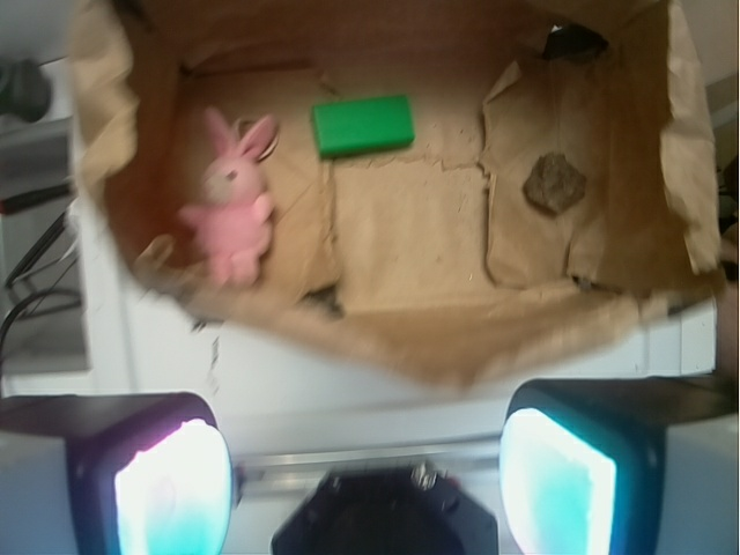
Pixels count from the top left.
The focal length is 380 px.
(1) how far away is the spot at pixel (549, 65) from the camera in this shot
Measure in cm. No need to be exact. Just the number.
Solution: 23
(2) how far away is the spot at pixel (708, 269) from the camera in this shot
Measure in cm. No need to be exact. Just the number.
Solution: 13
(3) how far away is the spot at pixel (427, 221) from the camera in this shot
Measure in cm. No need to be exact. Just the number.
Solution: 24
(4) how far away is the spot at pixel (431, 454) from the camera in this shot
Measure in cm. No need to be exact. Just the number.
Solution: 24
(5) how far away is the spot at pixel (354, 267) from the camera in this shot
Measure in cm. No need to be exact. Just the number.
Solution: 24
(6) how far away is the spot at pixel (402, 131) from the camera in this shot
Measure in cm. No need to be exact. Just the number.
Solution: 23
